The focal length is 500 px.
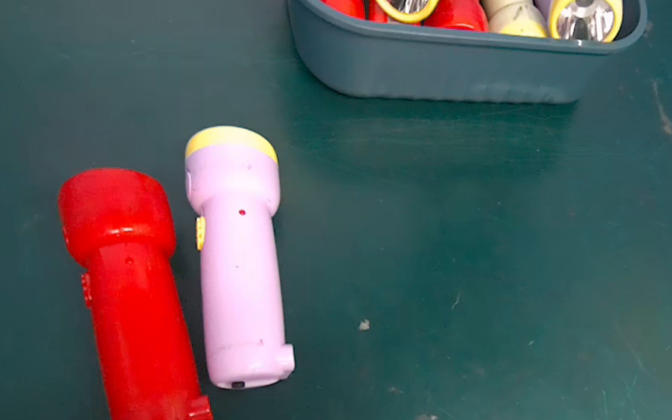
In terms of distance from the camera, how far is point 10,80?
0.330 meters

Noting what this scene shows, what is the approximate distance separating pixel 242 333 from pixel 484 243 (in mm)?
152

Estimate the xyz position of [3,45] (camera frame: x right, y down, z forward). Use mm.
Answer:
(-172, -79, 341)

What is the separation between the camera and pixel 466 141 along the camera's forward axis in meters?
0.335

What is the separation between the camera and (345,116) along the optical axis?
0.337 metres

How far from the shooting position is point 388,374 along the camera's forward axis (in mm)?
263

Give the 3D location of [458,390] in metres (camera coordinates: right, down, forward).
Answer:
(0.067, 0.093, 0.260)

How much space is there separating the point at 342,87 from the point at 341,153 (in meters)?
0.041

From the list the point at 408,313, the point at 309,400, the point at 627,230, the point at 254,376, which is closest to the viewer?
the point at 254,376

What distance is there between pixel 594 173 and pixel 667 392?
14.9 cm

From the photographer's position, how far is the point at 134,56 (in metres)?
0.343

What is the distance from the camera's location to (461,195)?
12.46 inches

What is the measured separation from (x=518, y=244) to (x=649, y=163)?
0.439 ft

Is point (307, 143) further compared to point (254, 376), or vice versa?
point (307, 143)

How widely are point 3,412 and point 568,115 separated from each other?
0.362 m

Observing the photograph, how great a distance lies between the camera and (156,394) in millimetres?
225

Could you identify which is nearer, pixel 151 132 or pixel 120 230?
pixel 120 230

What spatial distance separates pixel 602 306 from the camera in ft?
0.938

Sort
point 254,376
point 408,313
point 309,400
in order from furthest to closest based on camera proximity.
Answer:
point 408,313, point 309,400, point 254,376

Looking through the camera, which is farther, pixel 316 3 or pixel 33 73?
pixel 33 73

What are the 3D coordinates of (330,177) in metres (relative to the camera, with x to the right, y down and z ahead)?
(-0.001, -0.016, 0.316)

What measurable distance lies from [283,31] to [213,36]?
0.138 ft

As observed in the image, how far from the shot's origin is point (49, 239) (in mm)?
290
